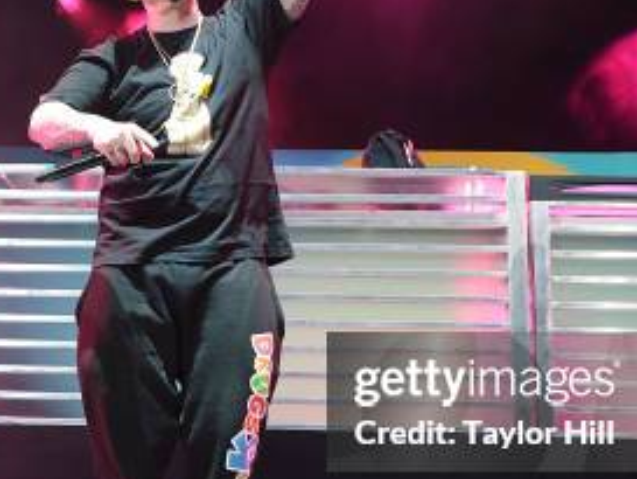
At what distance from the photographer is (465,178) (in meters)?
4.25

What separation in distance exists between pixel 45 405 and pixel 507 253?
64.7 inches

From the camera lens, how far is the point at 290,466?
3890 millimetres

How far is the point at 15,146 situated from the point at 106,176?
402 centimetres

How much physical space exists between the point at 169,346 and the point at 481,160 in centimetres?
422

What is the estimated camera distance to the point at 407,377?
408 cm

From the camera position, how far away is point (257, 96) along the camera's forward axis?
9.10ft

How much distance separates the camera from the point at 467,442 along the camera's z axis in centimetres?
394

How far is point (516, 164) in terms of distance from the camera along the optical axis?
6724 millimetres

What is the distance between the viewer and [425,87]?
6.75 m

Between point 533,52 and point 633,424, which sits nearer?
point 633,424

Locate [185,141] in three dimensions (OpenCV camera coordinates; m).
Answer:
(-0.28, -0.20, 2.65)

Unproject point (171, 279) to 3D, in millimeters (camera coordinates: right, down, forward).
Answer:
(-306, 83, 2655)

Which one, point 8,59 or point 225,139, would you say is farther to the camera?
point 8,59

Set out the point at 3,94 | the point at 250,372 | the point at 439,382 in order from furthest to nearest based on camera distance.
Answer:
the point at 3,94
the point at 439,382
the point at 250,372

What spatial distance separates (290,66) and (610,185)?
288 cm

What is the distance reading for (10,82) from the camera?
6.71 metres

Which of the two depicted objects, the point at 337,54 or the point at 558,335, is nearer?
the point at 558,335

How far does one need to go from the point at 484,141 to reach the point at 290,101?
1021 millimetres

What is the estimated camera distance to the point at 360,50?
6760 mm

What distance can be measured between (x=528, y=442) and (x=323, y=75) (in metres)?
3.22

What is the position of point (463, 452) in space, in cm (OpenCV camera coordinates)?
(43, 64, 394)

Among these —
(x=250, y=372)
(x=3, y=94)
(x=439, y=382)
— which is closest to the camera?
(x=250, y=372)
